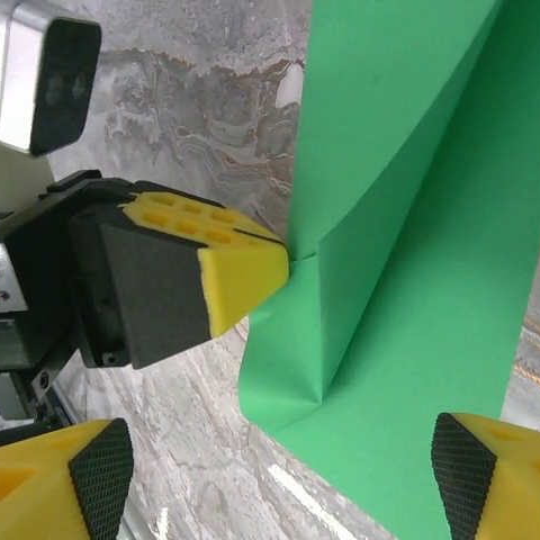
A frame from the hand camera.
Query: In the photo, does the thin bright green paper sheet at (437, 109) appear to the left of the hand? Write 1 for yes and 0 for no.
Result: 0
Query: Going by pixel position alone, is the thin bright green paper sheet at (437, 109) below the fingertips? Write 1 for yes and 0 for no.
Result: 0
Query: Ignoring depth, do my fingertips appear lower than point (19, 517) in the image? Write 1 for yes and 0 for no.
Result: 0
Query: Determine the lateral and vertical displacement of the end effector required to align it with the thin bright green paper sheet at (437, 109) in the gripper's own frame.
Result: 0.047 m right, then 0.060 m up
